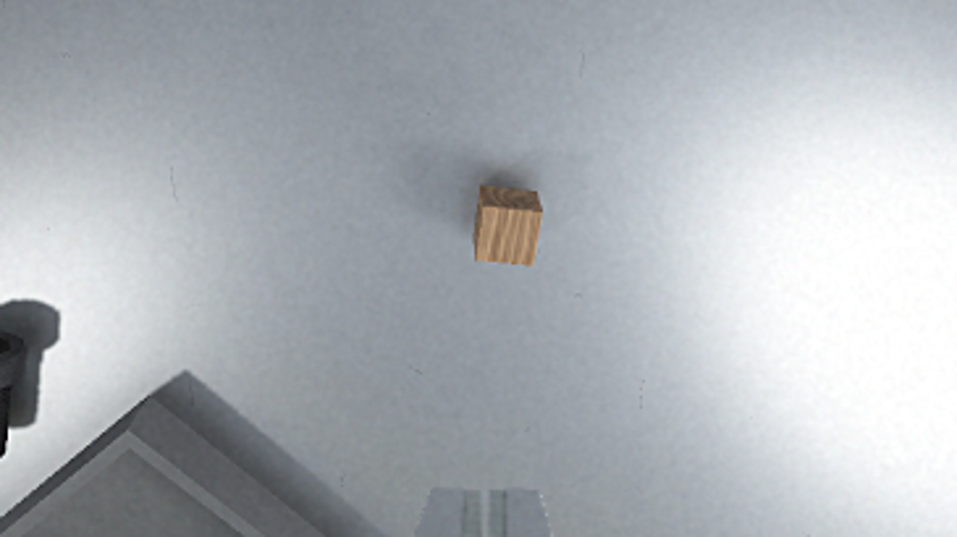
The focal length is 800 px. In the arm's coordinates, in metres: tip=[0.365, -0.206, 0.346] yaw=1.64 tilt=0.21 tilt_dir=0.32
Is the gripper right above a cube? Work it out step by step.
Cube: pixel (507, 226)
Where the gripper would land: (462, 108)
Error right in the picture ~ 0.021 m
Error up in the picture ~ -0.048 m
Picture right, in the arm's axes = (cos(yaw), sin(yaw)) = (cos(1.64), sin(1.64)) = (-0.069, 0.998)
Picture up, in the arm's axes = (-sin(yaw), cos(yaw)) = (-0.998, -0.069)
Move = error right * picture right + error up * picture up = 0.021 * (-0.069, 0.998) + (-0.048) * (-0.998, -0.069) = (0.046, 0.024) m
New position = tip + move = (0.365, -0.206) + (0.046, 0.024) = (0.411, -0.182) m
Length of the move = sqrt(0.046**2 + 0.024**2) = 0.052 m
Lined up (within 0.02 m)? 0.052 >= 0.02, so no
